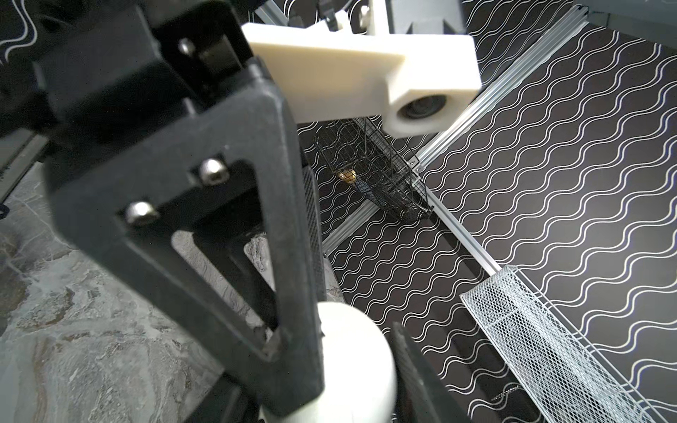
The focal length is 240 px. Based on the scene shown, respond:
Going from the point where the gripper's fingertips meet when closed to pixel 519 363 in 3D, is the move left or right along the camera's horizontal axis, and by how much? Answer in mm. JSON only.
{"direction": "right", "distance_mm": 324}

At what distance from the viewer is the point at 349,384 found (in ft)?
0.245

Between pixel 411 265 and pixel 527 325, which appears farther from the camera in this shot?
pixel 411 265

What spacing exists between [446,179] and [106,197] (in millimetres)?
786

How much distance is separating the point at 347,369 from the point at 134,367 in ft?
1.166

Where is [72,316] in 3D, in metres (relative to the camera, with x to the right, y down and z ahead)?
(-0.303, 0.125, 0.282)

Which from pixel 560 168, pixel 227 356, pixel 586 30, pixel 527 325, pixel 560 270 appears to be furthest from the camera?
pixel 586 30

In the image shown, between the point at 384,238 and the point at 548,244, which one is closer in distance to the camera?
the point at 548,244

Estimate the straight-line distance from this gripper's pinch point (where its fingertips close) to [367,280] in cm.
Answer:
71.5

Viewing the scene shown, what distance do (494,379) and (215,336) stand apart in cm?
67.7

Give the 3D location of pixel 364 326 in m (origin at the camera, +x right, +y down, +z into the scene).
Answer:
(0.014, 0.042, 0.087)

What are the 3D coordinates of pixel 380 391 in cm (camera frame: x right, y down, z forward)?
(1.8, 5.6, 7.6)

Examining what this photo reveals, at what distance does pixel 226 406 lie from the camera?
6.0cm

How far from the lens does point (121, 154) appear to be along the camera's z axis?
56mm

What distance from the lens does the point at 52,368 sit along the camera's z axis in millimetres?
246

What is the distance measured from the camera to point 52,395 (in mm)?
236

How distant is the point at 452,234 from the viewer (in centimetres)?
66.2

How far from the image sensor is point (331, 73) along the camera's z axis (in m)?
0.092

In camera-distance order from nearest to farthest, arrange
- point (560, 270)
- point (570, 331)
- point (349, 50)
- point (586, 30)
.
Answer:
point (349, 50) → point (570, 331) → point (560, 270) → point (586, 30)

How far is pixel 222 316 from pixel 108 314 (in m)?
0.368

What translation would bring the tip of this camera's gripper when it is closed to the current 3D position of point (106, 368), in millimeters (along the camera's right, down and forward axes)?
(-254, 127, 180)

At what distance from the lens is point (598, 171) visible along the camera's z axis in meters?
0.517

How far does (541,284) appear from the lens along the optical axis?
51.4 centimetres

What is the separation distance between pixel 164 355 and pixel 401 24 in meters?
0.426

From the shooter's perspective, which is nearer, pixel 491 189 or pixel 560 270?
pixel 560 270

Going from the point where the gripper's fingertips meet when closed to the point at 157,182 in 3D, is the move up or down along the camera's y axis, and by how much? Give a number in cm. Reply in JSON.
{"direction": "up", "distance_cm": 5.5}

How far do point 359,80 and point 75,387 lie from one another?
0.391m
